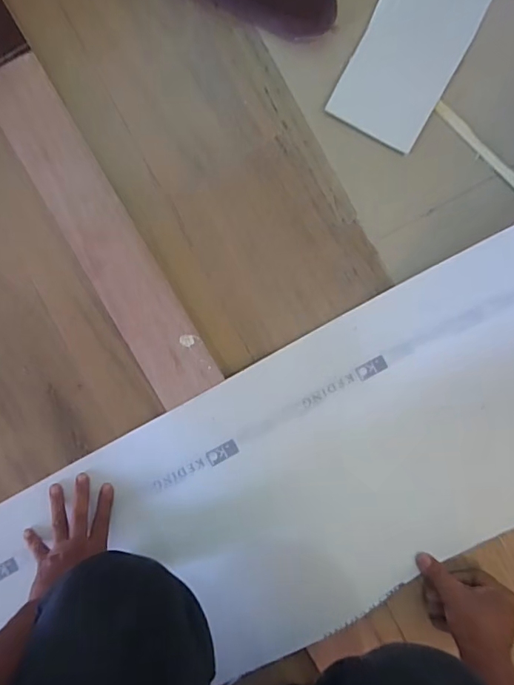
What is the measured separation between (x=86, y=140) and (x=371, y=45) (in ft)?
1.23

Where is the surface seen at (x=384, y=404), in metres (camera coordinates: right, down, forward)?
(0.158, 0.078, 0.610)

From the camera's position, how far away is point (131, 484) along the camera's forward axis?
574 millimetres

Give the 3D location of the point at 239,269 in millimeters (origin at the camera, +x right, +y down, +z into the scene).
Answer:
(-23, -91, 600)

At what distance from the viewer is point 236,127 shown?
1.978 ft

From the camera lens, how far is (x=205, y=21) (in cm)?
60.3

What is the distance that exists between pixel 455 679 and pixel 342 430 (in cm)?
29.5

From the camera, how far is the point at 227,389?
0.58 metres

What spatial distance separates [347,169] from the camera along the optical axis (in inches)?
24.10

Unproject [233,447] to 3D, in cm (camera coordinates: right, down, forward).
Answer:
(-2.9, 12.7, 57.3)

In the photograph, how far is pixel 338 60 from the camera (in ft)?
2.02

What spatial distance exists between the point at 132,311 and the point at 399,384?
341mm

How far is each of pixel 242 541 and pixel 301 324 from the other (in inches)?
10.86

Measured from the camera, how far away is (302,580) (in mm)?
577

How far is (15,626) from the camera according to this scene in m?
0.43

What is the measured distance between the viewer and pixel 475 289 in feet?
1.92

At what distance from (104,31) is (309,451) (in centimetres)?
59.0

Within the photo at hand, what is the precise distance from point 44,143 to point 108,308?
218mm
